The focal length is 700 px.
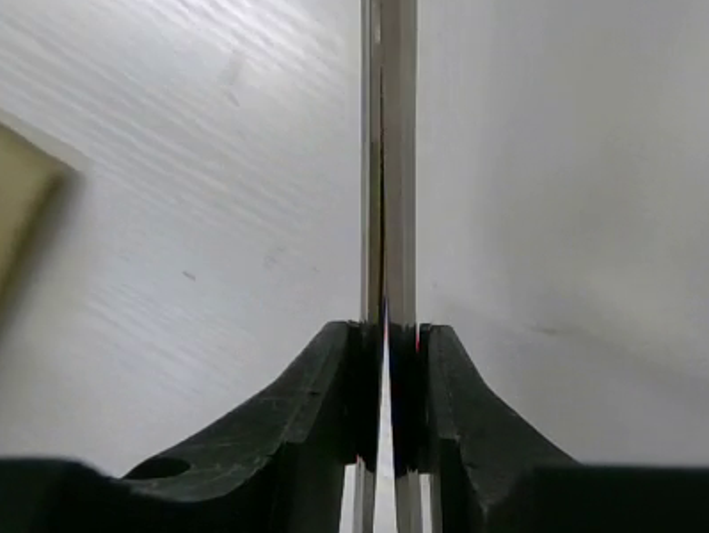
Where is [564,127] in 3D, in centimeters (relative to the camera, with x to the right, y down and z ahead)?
(6.2, -4.1, 20.1)

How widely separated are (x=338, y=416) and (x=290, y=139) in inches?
5.29

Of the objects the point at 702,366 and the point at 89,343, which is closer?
the point at 702,366

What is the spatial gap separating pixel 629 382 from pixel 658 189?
0.200 ft

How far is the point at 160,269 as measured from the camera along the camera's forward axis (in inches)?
9.00

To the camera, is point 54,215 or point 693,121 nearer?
point 693,121

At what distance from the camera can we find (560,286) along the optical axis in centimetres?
21.0

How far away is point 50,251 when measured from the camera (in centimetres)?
23.2

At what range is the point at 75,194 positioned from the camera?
0.746 feet

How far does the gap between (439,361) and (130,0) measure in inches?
6.32

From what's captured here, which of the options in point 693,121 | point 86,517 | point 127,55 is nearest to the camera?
point 86,517

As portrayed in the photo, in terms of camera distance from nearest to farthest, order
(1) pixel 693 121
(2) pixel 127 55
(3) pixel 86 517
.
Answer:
(3) pixel 86 517 → (1) pixel 693 121 → (2) pixel 127 55

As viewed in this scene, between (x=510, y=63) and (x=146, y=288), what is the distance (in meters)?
0.13

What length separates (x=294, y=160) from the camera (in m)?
0.22

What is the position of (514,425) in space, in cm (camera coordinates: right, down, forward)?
(2.1, 2.0, 8.9)

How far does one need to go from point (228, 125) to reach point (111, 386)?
0.10 meters

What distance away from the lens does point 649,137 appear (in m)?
0.20

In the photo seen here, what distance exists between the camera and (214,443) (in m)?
0.08

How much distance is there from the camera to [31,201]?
22.0 cm

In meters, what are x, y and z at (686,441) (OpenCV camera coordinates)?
(0.106, 0.056, 0.214)

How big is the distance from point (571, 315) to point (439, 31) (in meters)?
0.10

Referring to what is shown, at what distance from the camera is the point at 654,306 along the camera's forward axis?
0.679 feet
